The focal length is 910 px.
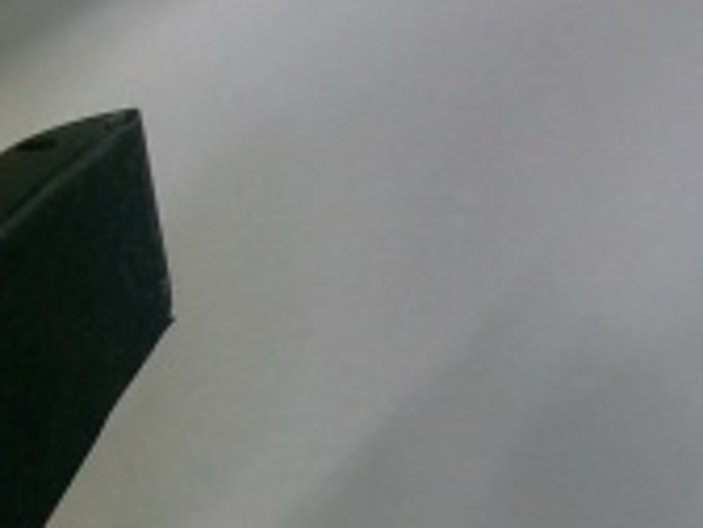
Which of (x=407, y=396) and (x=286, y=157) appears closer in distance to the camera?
(x=407, y=396)

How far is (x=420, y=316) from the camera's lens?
0.15 m

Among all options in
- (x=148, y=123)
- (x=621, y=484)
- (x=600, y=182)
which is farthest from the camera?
(x=148, y=123)

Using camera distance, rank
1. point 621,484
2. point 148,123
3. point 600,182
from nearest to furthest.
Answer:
point 621,484 < point 600,182 < point 148,123

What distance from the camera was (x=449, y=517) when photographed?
13.4cm

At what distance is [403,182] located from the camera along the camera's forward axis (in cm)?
16.0

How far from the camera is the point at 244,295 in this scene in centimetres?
15.8

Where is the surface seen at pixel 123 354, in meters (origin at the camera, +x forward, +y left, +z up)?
(0.096, 0.022, -0.009)

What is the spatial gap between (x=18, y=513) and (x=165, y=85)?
0.12 meters

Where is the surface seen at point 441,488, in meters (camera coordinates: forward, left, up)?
(0.136, -0.014, -0.032)

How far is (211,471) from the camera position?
5.76 inches

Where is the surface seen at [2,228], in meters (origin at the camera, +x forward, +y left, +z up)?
(0.078, 0.028, 0.003)

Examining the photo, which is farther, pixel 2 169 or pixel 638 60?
pixel 638 60

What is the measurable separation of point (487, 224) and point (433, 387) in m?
0.03

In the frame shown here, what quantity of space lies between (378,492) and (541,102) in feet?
0.24

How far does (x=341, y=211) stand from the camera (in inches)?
6.32

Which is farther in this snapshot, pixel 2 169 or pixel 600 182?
pixel 600 182

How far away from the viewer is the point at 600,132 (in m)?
0.15

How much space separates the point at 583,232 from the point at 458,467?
43mm

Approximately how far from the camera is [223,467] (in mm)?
146

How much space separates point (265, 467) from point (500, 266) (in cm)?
4.8

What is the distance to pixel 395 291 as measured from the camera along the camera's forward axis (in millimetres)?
151
